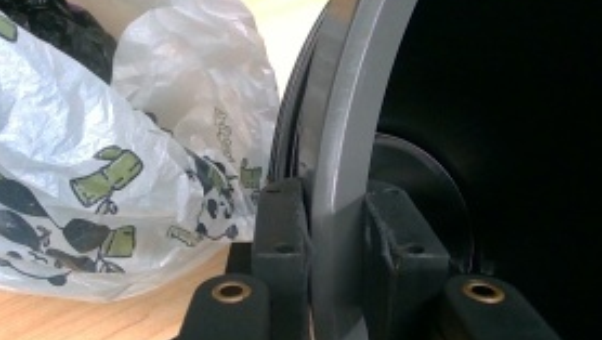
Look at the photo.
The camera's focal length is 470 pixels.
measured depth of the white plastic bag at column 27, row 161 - 18 centimetres
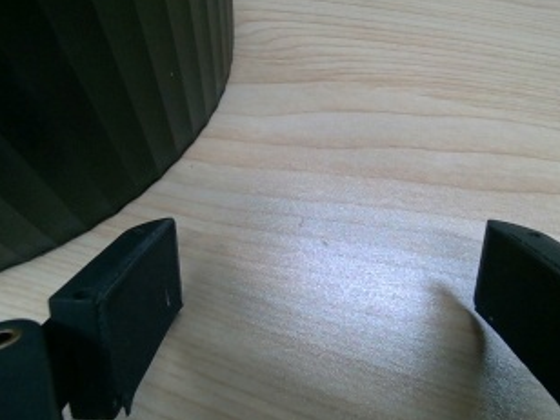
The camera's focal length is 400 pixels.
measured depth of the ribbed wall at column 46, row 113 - 8 centimetres
